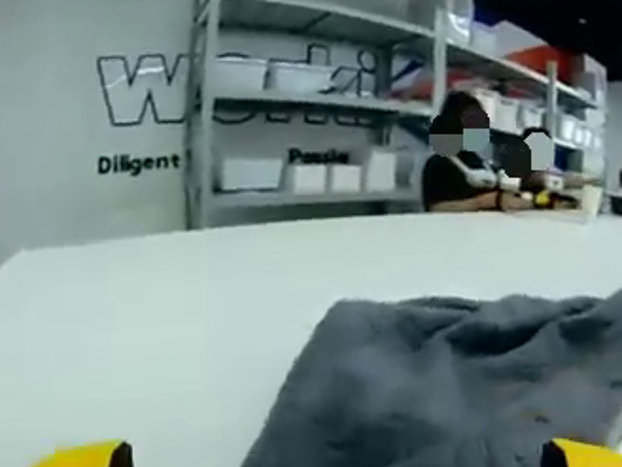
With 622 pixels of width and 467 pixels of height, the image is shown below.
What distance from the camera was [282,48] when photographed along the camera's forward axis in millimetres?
2640

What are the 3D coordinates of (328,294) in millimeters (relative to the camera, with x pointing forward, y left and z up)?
(488, -21, -74)

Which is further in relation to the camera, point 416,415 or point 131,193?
point 131,193

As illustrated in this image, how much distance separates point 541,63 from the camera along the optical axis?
13.268ft

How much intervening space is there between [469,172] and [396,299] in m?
1.284

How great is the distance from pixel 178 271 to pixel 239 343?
10.56 inches

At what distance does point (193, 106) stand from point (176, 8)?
718 mm

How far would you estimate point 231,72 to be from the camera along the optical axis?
2.218 metres

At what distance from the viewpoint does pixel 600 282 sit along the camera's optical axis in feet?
1.718

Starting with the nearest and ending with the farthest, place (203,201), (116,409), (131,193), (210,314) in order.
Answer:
(116,409)
(210,314)
(203,201)
(131,193)

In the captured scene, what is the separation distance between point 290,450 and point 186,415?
0.346ft

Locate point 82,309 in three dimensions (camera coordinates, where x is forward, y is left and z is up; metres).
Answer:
(0.426, 0.280, -0.085)

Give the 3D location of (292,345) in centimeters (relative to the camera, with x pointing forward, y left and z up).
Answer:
(35.3, 1.8, -10.0)

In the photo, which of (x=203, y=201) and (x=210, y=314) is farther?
(x=203, y=201)

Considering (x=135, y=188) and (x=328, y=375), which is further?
(x=135, y=188)

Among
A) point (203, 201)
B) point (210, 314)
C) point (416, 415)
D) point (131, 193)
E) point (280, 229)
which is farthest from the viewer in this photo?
point (131, 193)

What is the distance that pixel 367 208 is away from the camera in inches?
119.86

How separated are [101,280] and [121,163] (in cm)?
202.2

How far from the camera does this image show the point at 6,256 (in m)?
1.914

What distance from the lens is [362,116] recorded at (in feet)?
9.881

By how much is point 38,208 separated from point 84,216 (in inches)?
12.13

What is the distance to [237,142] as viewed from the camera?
260.9 centimetres

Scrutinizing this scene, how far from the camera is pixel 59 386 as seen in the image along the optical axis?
0.850 ft
